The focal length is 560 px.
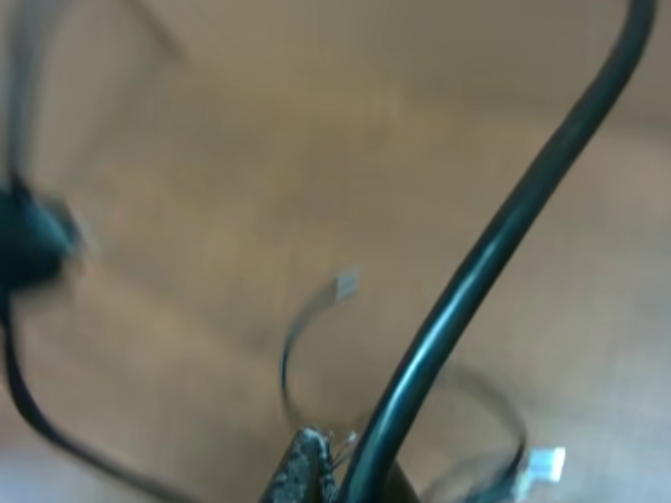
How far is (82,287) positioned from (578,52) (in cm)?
69.7

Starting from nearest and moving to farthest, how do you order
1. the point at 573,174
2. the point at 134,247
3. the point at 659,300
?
the point at 659,300, the point at 573,174, the point at 134,247

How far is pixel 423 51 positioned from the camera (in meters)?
0.63

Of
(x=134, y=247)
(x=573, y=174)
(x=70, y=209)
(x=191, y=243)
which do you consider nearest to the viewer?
(x=573, y=174)

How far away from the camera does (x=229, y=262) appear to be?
2.322 feet

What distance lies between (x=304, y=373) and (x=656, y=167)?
15.90 inches

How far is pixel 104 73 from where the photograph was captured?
944 mm

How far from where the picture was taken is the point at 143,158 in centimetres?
89.2

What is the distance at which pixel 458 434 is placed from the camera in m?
0.49

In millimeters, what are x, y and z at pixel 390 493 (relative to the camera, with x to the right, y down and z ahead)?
(7, 31, 71)

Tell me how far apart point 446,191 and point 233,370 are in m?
0.31

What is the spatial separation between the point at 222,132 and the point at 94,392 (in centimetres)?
39.8

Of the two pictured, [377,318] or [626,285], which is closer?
[626,285]

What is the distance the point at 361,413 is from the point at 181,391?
22.7 centimetres

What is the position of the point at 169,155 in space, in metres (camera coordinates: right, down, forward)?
(-0.252, -0.146, 0.865)

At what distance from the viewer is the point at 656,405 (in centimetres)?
43.7

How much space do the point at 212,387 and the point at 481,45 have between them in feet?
1.53

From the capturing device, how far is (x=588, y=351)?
1.568 ft

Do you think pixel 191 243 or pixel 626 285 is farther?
pixel 191 243

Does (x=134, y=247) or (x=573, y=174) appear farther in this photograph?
(x=134, y=247)

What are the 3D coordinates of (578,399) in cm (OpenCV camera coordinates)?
(20.5, 12.5, 46.4)

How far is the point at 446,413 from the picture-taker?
50.6 centimetres

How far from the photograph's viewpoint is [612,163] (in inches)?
21.59
